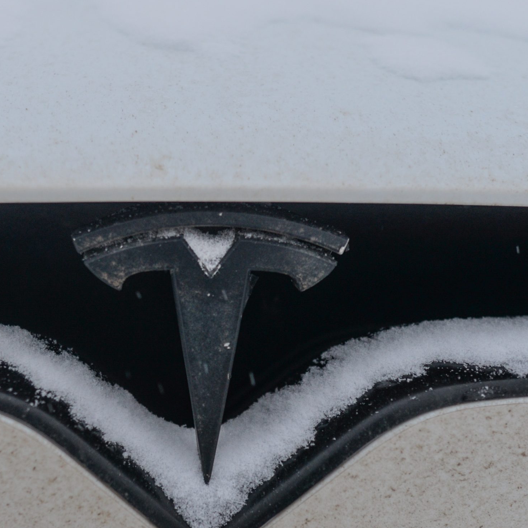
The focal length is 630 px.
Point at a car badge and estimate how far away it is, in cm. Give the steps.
Pixel: (210, 280)
Endpoints: (196, 206), (207, 481)
Apparent span = √((207 - 196)² + (481 - 206)²) = 275 px
Real span ≈ 9.3 cm
Distance = focal length · real span / apparent span = 630 · 9.3 / 275 = 21.3 cm
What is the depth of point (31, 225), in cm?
22.5
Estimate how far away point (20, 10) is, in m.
0.248
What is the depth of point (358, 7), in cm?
27.2
